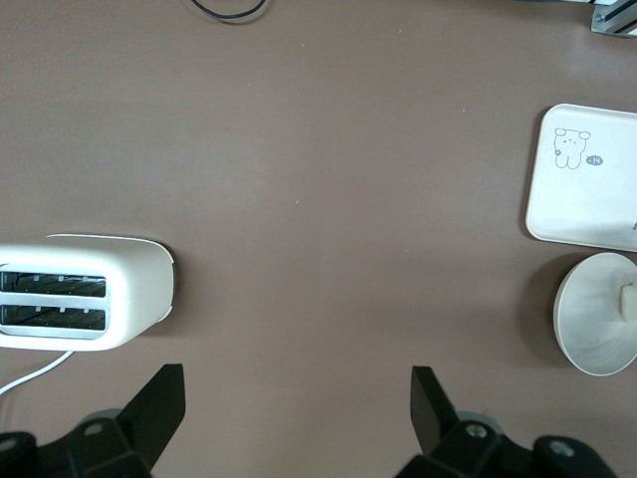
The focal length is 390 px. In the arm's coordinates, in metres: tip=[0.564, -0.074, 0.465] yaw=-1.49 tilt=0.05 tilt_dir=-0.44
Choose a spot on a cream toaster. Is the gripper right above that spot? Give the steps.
Cream toaster: pixel (75, 298)
Where the gripper would land: (308, 269)
Offset right in the image ≈ -0.291 m
Offset up in the image ≈ -0.014 m
Image right, in the arm's axes = (cos(yaw), sin(yaw)) = (cos(-1.49), sin(-1.49)) = (0.081, -0.997)
Image up, in the arm's axes = (-sin(yaw), cos(yaw)) = (0.997, 0.081)
Move = offset right * image right + offset up * image up = -0.291 * (0.081, -0.997) + (-0.014) * (0.997, 0.081) = (-0.038, 0.289) m
Target = tip + move = (0.564, -0.074) + (-0.038, 0.289) = (0.526, 0.215) m
Length of the move = sqrt((-0.038)^2 + 0.289^2) = 0.291 m
Lined up (within 0.02 m)? 0.291 >= 0.02, so no
